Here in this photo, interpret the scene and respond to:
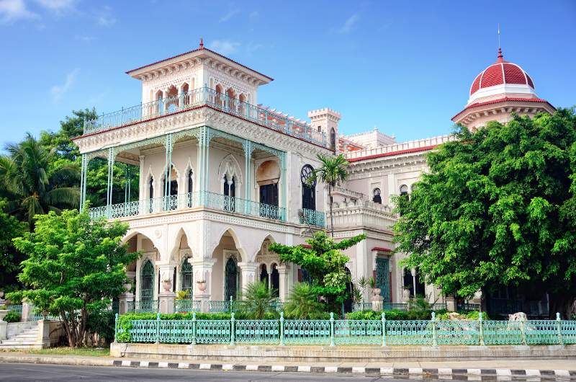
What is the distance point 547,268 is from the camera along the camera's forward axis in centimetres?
1841

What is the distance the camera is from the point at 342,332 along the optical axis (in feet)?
50.4

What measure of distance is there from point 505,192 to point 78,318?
14.3m

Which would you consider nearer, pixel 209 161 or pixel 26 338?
pixel 26 338

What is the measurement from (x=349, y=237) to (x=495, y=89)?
32.2ft

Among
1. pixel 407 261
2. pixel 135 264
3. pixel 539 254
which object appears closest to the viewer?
pixel 539 254

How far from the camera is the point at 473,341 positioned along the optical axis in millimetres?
15078

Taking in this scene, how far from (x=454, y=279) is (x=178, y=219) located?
32.0ft

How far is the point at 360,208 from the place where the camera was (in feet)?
84.2

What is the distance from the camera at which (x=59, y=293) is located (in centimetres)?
1850

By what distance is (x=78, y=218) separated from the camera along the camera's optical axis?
19.9 m

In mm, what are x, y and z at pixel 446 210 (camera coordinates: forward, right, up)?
(20047, 5261, -635)

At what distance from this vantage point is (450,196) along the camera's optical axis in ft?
65.1

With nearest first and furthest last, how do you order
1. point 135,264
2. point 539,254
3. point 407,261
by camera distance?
point 539,254
point 407,261
point 135,264

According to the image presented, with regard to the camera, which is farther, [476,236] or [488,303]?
[488,303]

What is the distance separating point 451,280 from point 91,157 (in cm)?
1534

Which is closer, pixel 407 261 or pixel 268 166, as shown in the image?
pixel 407 261

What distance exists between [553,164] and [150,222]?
1410cm

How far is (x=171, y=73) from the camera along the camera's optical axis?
25.0m

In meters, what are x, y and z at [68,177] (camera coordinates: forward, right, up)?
(31.22, -11.40, 0.69)

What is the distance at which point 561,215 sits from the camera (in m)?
17.8

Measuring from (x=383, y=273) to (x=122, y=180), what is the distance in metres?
14.3

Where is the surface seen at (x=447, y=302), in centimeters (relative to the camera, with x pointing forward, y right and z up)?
(2327, 616, -430)
